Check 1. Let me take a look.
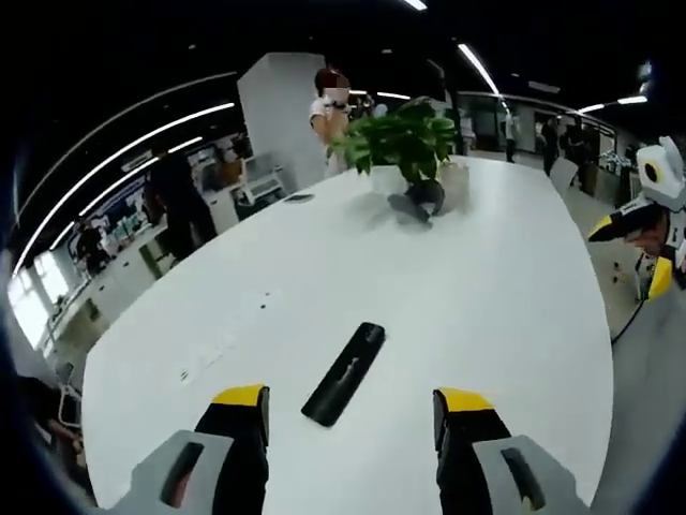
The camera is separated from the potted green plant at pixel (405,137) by 484 mm.
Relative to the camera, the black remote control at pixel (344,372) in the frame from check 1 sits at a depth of 251 mm.
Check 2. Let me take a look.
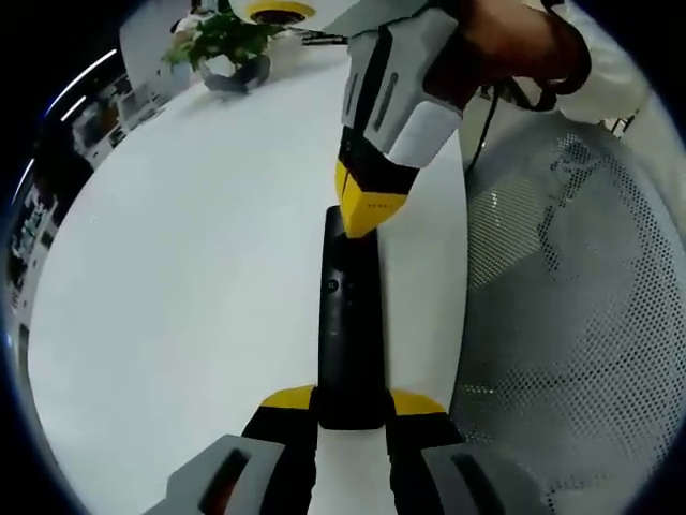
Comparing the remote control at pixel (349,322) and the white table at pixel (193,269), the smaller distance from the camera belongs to the remote control.
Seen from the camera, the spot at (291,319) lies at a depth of 140 mm.
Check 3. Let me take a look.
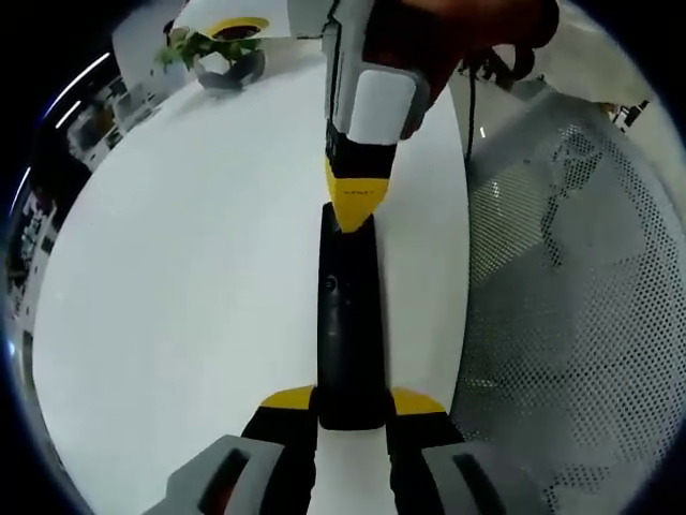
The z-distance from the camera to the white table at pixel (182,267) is 155 mm.
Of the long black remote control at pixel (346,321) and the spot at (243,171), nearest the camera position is the long black remote control at pixel (346,321).
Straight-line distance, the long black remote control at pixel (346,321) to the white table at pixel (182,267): 149 mm.
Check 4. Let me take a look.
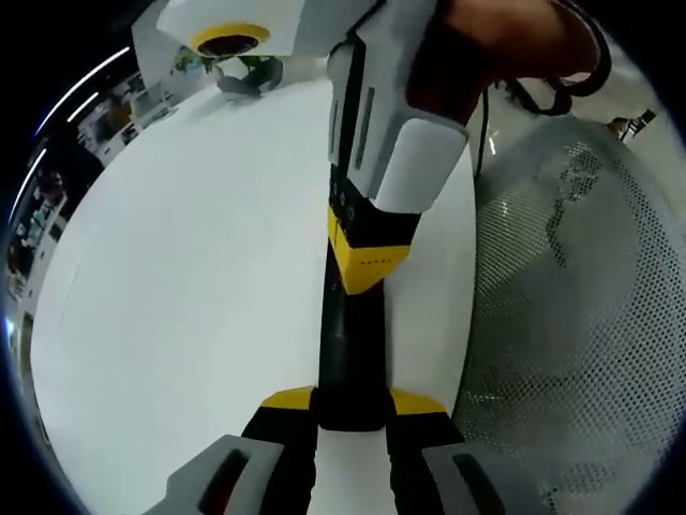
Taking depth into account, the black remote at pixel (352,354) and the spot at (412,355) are 41 mm apart.
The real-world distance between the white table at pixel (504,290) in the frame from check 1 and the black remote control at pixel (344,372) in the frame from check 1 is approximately 276 mm.
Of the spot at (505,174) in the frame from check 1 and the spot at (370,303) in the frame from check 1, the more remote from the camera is the spot at (505,174) in the frame from check 1.
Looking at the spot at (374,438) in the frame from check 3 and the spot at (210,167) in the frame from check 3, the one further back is the spot at (210,167) in the frame from check 3.
